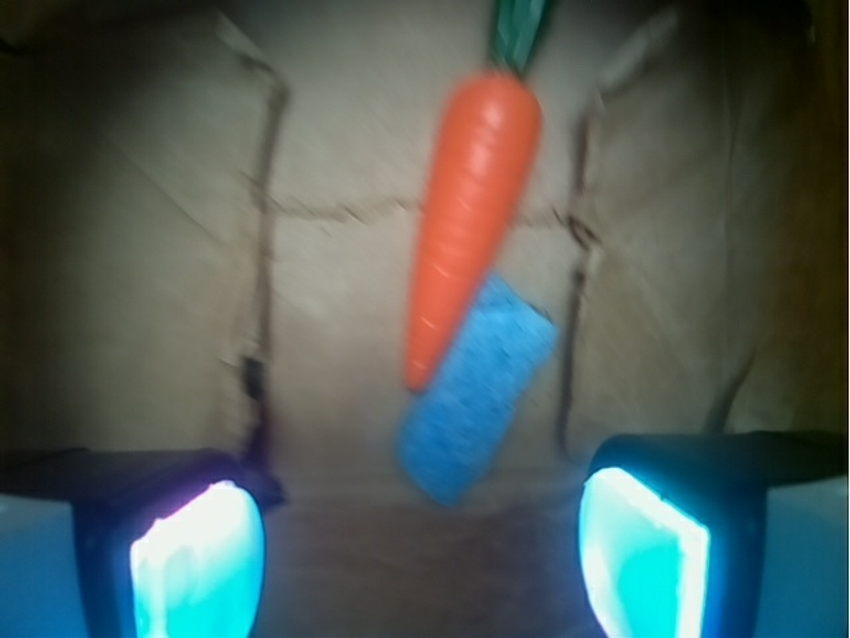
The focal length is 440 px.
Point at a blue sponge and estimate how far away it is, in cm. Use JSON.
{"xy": [456, 424], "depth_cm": 13.1}
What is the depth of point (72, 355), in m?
0.146
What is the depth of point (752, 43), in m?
0.127
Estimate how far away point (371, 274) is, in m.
0.145
